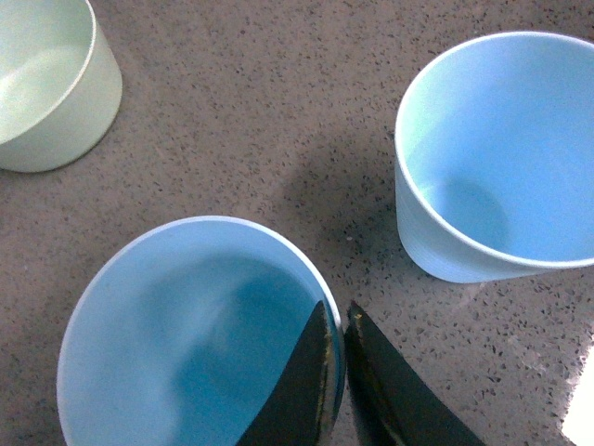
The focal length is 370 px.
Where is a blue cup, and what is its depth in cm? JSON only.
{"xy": [187, 325], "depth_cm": 15.2}
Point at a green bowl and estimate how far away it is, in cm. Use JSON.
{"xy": [46, 84], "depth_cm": 24.3}
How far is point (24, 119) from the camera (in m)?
0.236
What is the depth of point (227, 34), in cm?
23.8
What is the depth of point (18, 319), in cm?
19.8
